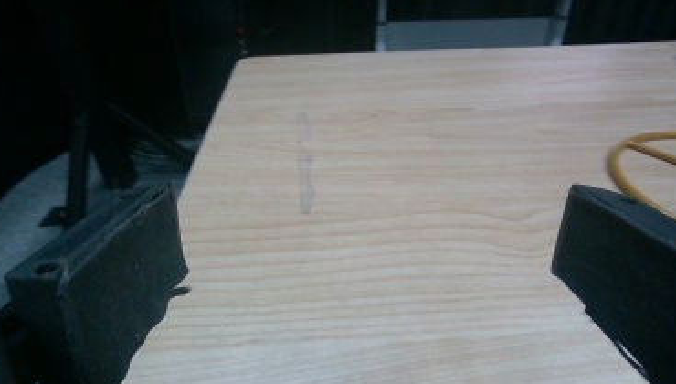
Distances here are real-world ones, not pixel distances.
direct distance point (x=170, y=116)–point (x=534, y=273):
1.474 metres
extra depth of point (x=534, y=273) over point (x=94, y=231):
0.130 metres
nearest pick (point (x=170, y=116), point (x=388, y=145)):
point (x=388, y=145)
